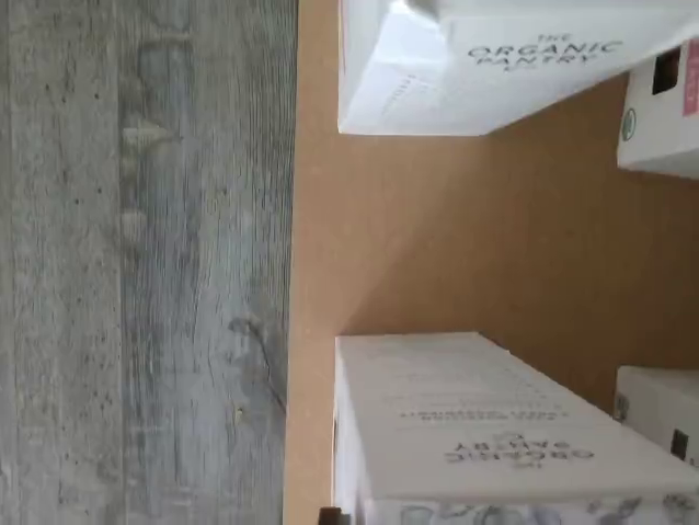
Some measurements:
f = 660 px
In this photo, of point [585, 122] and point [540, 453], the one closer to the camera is point [540, 453].
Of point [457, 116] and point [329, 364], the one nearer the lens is point [457, 116].
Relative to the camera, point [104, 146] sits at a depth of 352 millimeters.
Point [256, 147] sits 359 millimeters from the camera.
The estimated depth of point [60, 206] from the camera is 352 millimeters.
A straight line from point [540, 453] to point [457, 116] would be 132 millimeters long.
